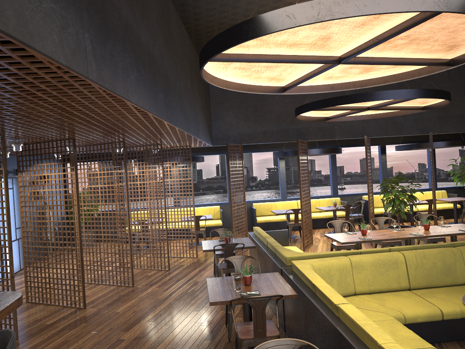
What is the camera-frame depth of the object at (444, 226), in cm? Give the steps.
Opposite edges: (438, 226), (450, 225)
Real size parallel to the image plane: about 21.5 cm
Apparent size = sqrt((450 - 438)^2 + (226 - 225)^2) = 12 px
Focal length: about 400 px
Distance from the camera = focal length * real size / apparent size = 400 * 21.5 / 12 = 716.7 cm
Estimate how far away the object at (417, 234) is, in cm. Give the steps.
Opposite edges: (409, 234), (423, 234)
Real size parallel to the image plane: about 24.1 cm
Apparent size = 423 - 409 = 14 px
Distance from the camera = focal length * real size / apparent size = 400 * 24.1 / 14 = 688.6 cm
